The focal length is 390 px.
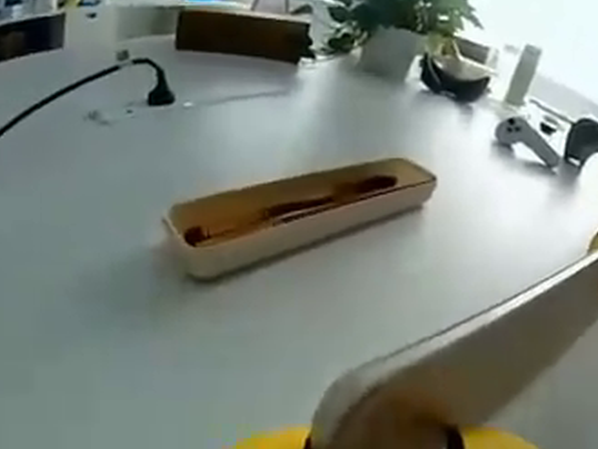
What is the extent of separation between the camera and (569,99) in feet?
6.063

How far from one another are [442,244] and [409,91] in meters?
0.591

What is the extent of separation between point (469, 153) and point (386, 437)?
496 mm

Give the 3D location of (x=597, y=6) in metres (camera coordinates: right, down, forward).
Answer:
(1.668, -1.408, 1.525)

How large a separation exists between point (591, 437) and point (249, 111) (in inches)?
18.82

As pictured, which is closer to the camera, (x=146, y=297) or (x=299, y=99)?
(x=146, y=297)

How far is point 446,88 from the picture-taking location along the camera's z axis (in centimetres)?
84.7

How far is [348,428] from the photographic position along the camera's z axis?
0.081 m

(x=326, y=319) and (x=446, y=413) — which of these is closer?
(x=446, y=413)

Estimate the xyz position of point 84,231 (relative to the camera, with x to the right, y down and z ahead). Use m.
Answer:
(-0.151, 0.002, 0.238)

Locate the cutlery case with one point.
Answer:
(299, 209)

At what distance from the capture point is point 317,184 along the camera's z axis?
0.985 feet

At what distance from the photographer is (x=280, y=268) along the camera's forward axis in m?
0.238

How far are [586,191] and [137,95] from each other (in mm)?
711

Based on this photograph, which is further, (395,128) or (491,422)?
(395,128)

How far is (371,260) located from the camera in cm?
25.9

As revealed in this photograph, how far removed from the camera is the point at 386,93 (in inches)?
28.08

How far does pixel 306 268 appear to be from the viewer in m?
0.242
